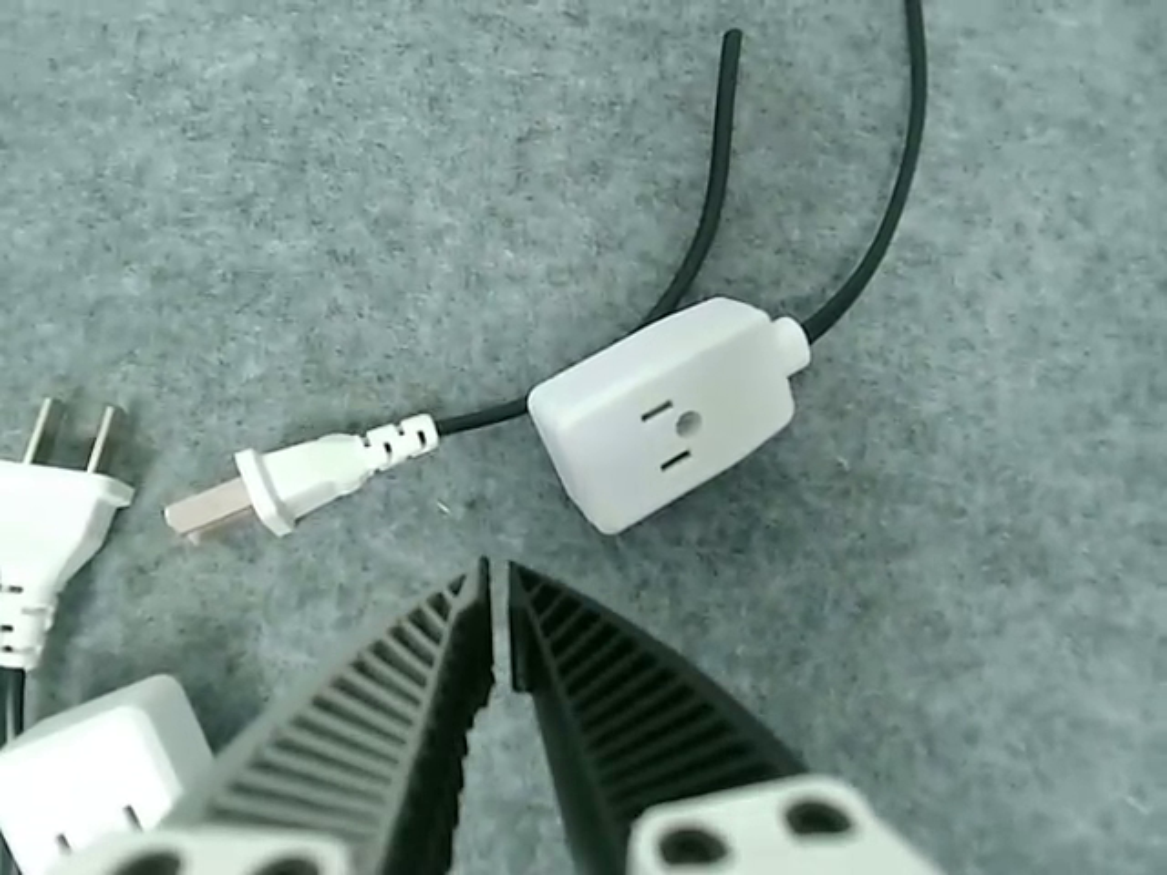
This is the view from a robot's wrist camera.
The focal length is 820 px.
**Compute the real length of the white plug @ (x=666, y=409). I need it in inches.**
2.3

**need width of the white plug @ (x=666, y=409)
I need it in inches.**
1.3

